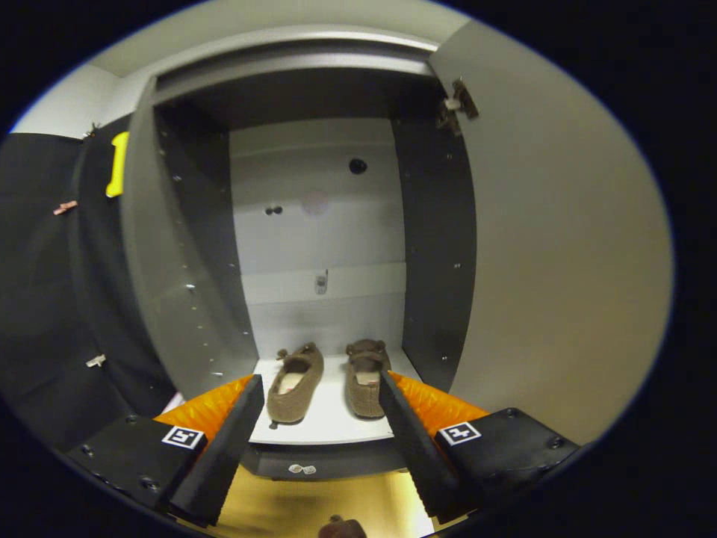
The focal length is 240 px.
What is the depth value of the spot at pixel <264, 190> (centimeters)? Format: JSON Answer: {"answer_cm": 44.1}
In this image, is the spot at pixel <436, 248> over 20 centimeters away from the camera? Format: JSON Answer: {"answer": true}
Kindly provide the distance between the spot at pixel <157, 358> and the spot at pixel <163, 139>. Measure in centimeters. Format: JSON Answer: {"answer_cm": 77.9}
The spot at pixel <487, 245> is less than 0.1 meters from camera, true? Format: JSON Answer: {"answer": false}
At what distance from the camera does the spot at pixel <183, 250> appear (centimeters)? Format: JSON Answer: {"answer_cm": 24.9}
